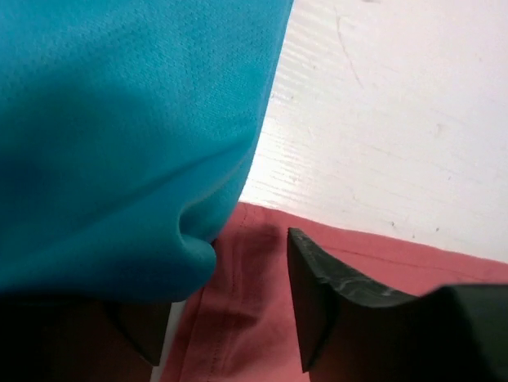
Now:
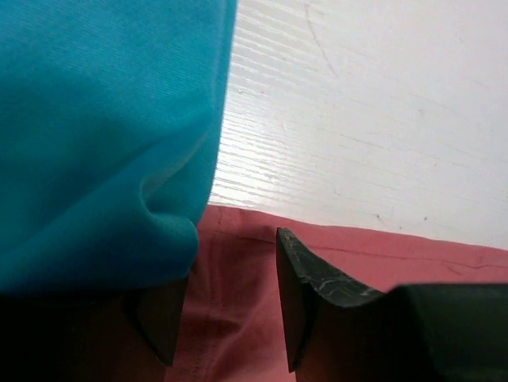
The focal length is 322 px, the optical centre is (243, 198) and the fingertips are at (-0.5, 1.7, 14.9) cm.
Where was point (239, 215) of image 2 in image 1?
[263, 213]
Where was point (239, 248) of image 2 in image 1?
[260, 245]
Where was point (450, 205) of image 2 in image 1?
[461, 218]
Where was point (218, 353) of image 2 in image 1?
[236, 345]
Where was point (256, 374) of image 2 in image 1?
[271, 369]
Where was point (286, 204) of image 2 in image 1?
[307, 206]
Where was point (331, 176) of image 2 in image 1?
[351, 182]
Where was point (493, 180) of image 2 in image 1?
[504, 197]
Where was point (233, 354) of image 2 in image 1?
[250, 347]
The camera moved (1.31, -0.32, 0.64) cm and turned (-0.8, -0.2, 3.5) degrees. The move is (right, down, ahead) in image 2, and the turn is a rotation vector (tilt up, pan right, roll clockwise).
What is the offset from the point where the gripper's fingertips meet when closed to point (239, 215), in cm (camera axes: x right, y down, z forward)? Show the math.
Match in image 1: (263, 213)
Lens distortion: small
Without the rotation = (263, 213) rotated by (0.8, 0.2, -3.5) degrees = (265, 207)
Parallax in x = 265 - 239 = 26 px
Pixels from centre = 265 - 243 = 22 px
Depth = (focal length * move right - pixels from centre * move ahead) / parallax = (322 * 1.31 - 22 * 0.64) / 26 = (421.82 - 14.08) / 26 = 407.74 / 26 = 15.7 cm
Right of the camera = (x - centre x) * depth / focal length = (239 - 243) * 15.7 / 322 = -0.2 cm
Down from the camera = (y - centre y) * depth / focal length = (215 - 198) * 15.7 / 322 = 0.8 cm
From the fingertips = (right, down, depth) - fingertips = (-0.2, 0.8, 15.7) - (-0.5, 1.7, 14.9) = (0.3, -0.9, 0.8) cm
Between the fingers? maybe
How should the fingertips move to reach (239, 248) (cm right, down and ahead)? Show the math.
Match in image 1: (260, 245)
Lens distortion: small
Without the rotation = (260, 245) rotated by (0.8, 0.2, -3.5) degrees = (264, 239)
Parallax in x = 264 - 239 = 25 px
Pixels from centre = 264 - 243 = 21 px
Depth = (focal length * move right - pixels from centre * move ahead) / parallax = (322 * 1.31 - 21 * 0.64) / 25 = (421.82 - 13.44) / 25 = 408.38 / 25 = 16.3 cm
Right of the camera = (x - centre x) * depth / focal length = (239 - 243) * 16.3 / 322 = -0.2 cm
Down from the camera = (y - centre y) * depth / focal length = (248 - 198) * 16.3 / 322 = 2.5 cm
From the fingertips = (right, down, depth) - fingertips = (-0.2, 2.5, 16.3) - (-0.5, 1.7, 14.9) = (0.3, 0.8, 1.4) cm
Between the fingers? maybe
